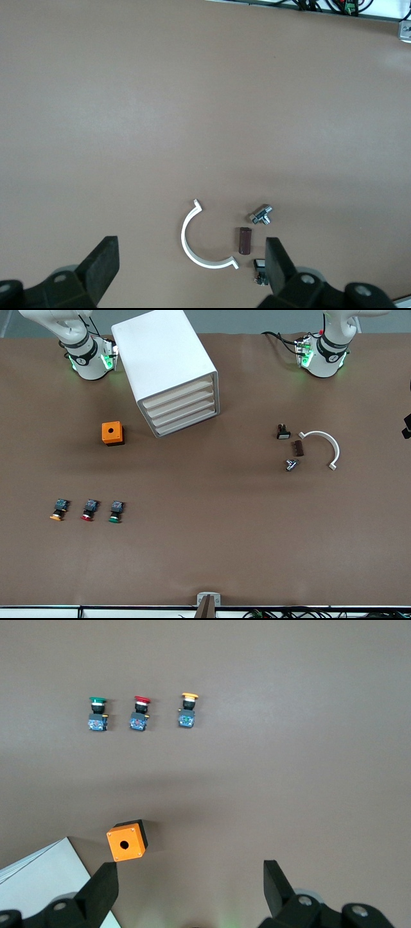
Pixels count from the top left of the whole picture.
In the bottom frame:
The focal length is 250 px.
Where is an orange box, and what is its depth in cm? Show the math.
Position in the image: (127, 840)
Edges: (123, 824), (131, 859)
Size in the image = √((131 − 123)² + (859 − 824)²) = 36 px
Real size ≈ 8.4 cm
Distance from the camera = focal length × real size / size in the image = 250 × 8.4 / 36 = 58.3 cm
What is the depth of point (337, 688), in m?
0.597
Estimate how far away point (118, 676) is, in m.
0.600
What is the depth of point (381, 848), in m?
0.661
